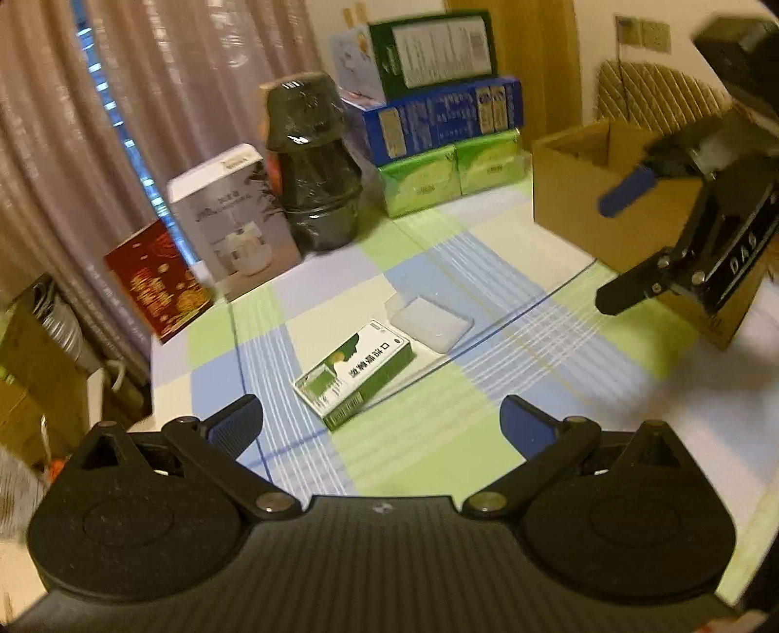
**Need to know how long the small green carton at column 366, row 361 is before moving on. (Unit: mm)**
112

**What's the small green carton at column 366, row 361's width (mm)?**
59

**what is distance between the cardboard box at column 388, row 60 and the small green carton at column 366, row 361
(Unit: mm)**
399

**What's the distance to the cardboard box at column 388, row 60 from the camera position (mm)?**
416

